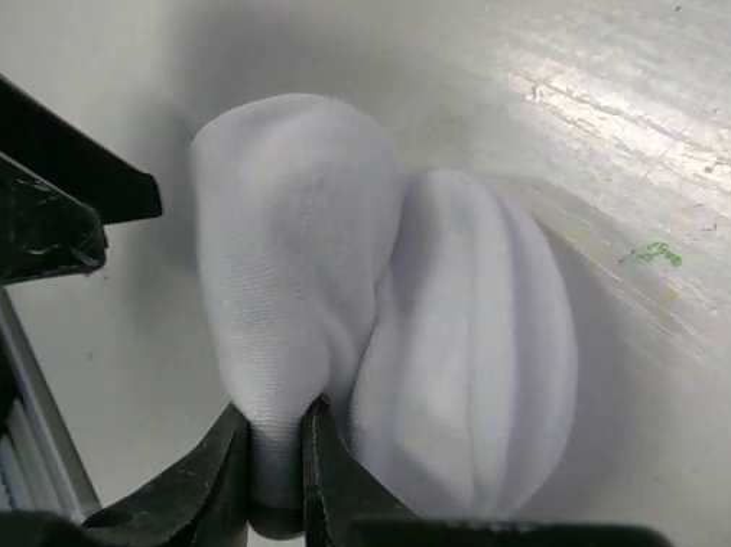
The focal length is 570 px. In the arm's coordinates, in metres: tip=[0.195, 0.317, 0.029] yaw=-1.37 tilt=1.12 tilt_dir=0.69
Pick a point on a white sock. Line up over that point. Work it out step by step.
White sock: pixel (304, 260)
Spot straight below the gripper: (335, 409)
Offset right in the image ≈ 0.024 m (measured parallel to the ground, though from here the point appears left of the landing spot)
Offset up in the image ≈ 0.035 m
Image right, in the arm's axes = (cos(yaw), sin(yaw)) = (cos(-1.37), sin(-1.37)) = (0.199, -0.980)
Image up, in the arm's axes = (-sin(yaw), cos(yaw)) = (0.980, 0.199)
Move = offset right × image right + offset up × image up = 0.024 × (0.199, -0.980) + 0.035 × (0.980, 0.199) = (0.039, -0.017) m
Target = tip + move = (0.195, 0.317) + (0.039, -0.017) = (0.234, 0.300) m
Length of the move = √(0.039² + (-0.017)²) = 0.043 m
Lined up before the move (within 0.02 m)? 0.043 ≥ 0.02, so no
